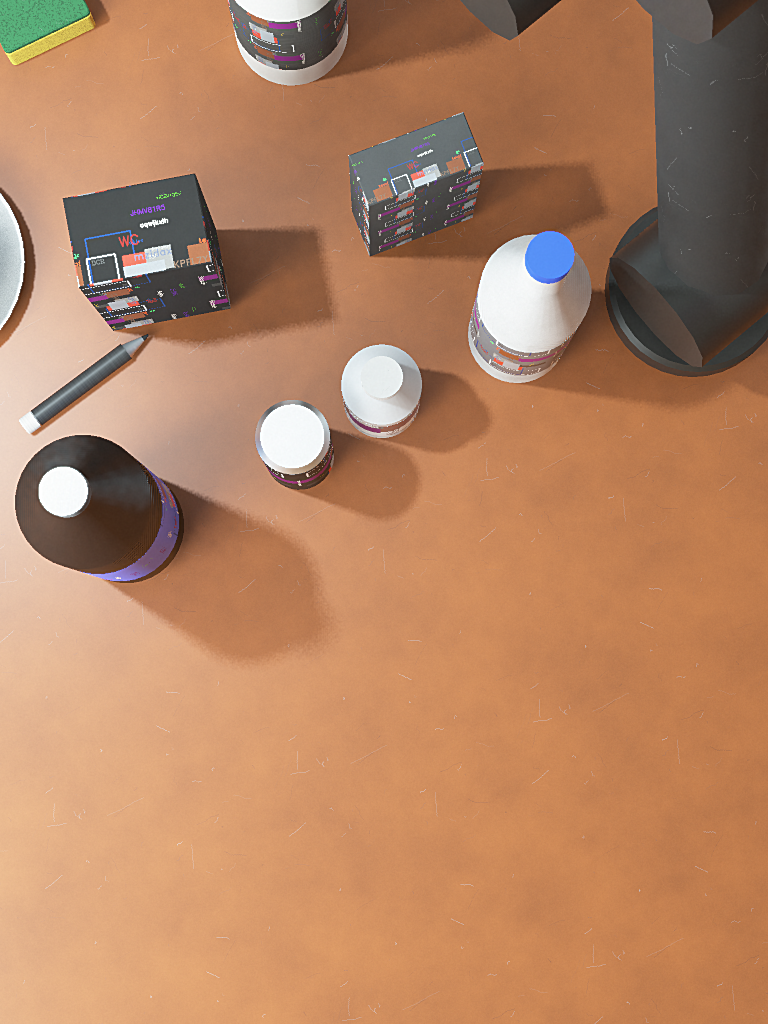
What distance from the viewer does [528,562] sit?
153.0 cm

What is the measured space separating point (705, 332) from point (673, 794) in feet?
1.186

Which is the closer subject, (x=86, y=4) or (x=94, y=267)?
(x=94, y=267)

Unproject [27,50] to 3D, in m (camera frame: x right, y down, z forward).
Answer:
(-0.275, -0.356, 1.539)

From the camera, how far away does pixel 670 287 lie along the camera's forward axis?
138.7 cm

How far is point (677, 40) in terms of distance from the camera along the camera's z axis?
41.53 inches

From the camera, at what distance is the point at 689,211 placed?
126.0 centimetres

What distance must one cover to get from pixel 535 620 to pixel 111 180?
474 mm

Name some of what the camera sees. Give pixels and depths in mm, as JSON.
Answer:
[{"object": "box", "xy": [147, 252], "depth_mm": 1366}]

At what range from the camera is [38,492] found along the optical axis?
49.52 inches

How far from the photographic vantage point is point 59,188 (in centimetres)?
155.2

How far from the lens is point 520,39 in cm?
156.2

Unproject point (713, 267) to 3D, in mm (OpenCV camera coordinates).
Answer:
(222, -164, 1339)

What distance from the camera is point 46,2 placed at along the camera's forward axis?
152.6cm

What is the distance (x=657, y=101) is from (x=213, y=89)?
49.9cm

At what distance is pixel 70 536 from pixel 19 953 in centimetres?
40.9

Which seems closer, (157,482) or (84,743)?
(157,482)
